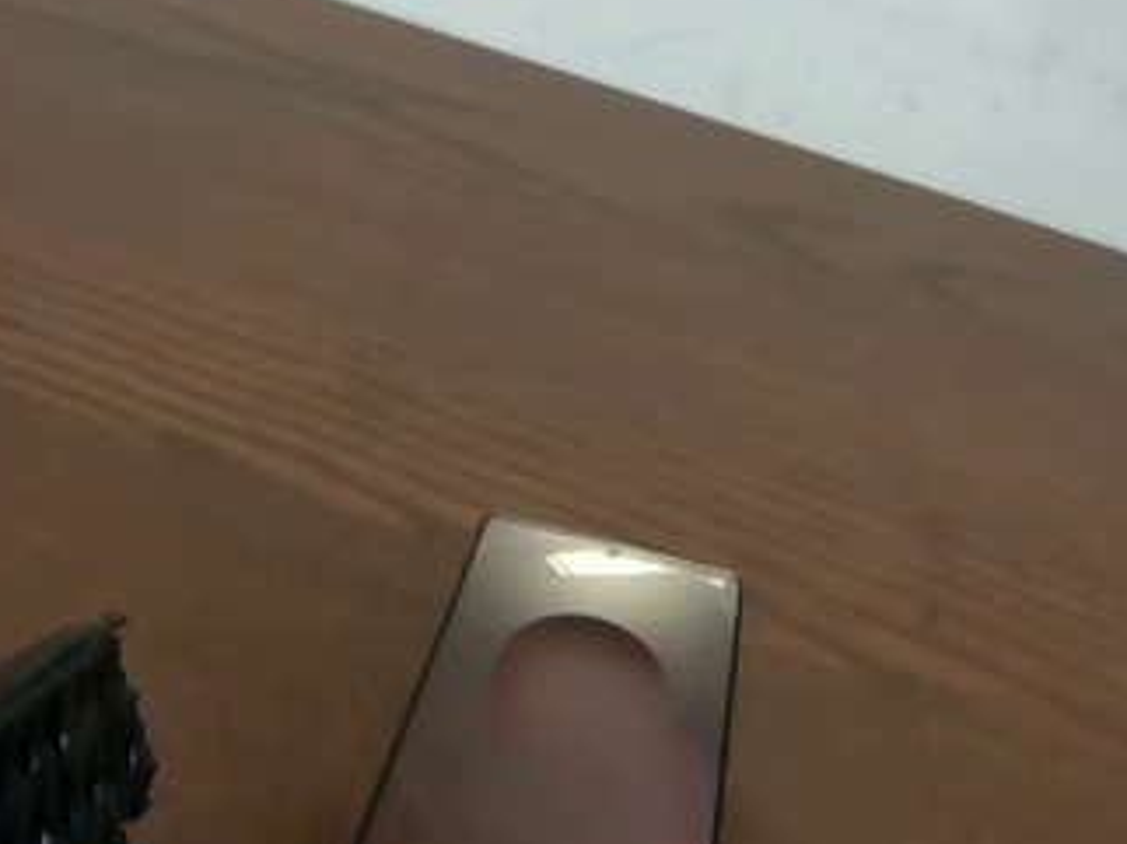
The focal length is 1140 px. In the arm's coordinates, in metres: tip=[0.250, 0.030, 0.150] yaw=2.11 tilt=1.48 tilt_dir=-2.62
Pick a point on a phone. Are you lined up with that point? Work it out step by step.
Phone: pixel (565, 751)
Where the gripper would land if lowered straight down: below the picture
Gap right in the picture ≈ 0.012 m
Gap up in the picture ≈ 0.113 m
Picture right, in the arm's axes = (cos(yaw), sin(yaw)) = (cos(2.11), sin(2.11)) = (-0.513, 0.858)
Picture up, in the arm's axes = (-sin(yaw), cos(yaw)) = (-0.858, -0.513)
Move = gap right · picture right + gap up · picture up = 0.012 · (-0.513, 0.858) + 0.113 · (-0.858, -0.513) = (-0.103, -0.048) m
Goal = tip + move = (0.250, 0.030) + (-0.103, -0.048) = (0.147, -0.018) m
Distance to move = √((-0.103)² + (-0.048)²) = 0.114 m
Lined up (within 0.02 m)? 0.114 ≥ 0.02, so no
